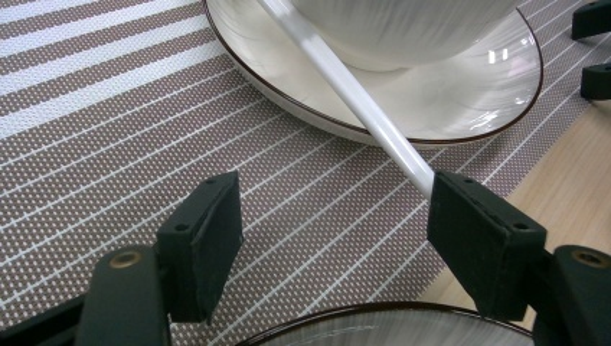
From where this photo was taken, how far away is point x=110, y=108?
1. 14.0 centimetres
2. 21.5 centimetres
1. 14.0 centimetres
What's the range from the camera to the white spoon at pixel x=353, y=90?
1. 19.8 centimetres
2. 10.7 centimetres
2. 10.7 centimetres
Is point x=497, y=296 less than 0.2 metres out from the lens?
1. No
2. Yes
2. Yes
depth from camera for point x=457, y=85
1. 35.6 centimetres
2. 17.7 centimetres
2. 17.7 centimetres
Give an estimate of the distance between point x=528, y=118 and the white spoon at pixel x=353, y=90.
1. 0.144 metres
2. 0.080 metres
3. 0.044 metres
1. 0.144 metres
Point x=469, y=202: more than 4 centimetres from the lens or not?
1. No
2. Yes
2. Yes
